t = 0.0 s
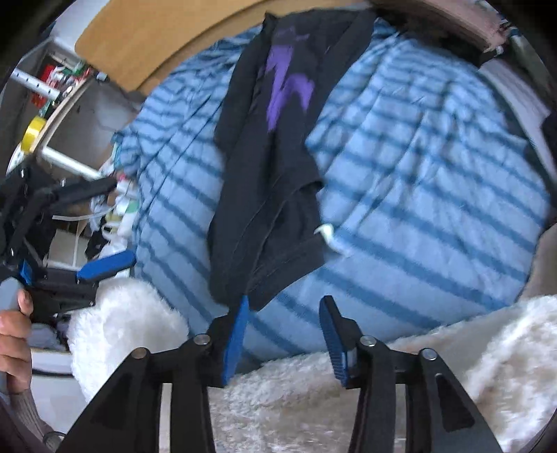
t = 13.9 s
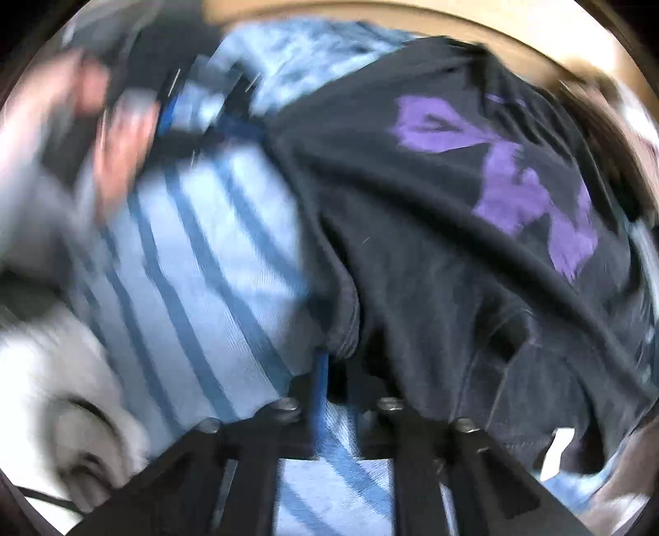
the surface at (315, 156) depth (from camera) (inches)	7.0
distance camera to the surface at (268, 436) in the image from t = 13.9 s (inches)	2.5
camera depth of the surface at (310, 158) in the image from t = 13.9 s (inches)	7.0
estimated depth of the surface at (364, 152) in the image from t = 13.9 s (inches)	7.0
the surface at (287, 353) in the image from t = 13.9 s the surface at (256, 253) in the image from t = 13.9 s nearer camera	surface at (287, 353) in the image from t = 13.9 s
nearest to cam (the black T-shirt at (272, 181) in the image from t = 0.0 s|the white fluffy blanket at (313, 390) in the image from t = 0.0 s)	white fluffy blanket
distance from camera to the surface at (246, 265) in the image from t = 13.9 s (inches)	6.3
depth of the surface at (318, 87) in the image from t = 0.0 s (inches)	9.2
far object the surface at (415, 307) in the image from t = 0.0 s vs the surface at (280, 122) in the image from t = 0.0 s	surface at (280, 122) in the image from t = 0.0 s
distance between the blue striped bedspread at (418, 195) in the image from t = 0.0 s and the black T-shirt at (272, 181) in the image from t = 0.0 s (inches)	5.7
